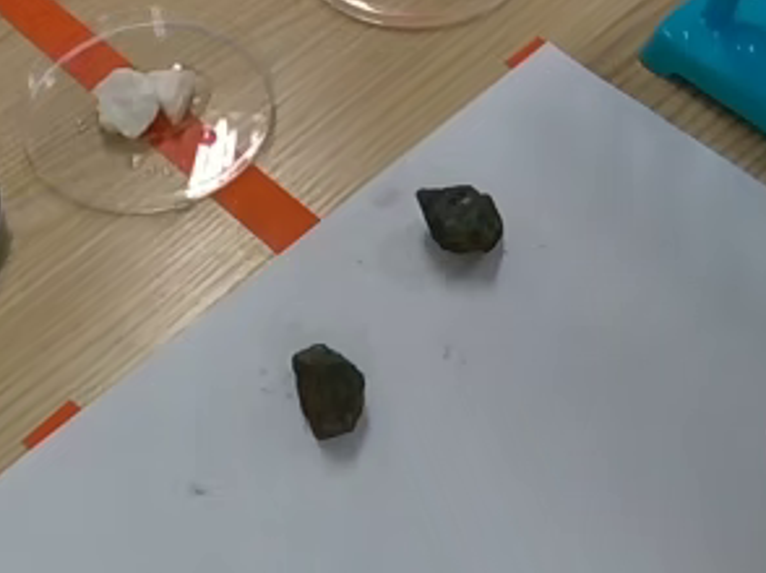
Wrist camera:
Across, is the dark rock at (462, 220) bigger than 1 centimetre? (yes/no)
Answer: Yes
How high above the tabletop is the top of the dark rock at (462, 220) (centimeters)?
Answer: 1.8
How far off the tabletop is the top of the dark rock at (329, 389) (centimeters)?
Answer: 1.9
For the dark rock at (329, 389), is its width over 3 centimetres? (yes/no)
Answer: No
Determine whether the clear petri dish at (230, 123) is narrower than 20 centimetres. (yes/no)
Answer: Yes
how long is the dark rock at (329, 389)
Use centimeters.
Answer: 2.7
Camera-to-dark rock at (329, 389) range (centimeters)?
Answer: 29.7
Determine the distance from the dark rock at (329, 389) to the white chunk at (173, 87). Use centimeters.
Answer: 13.5
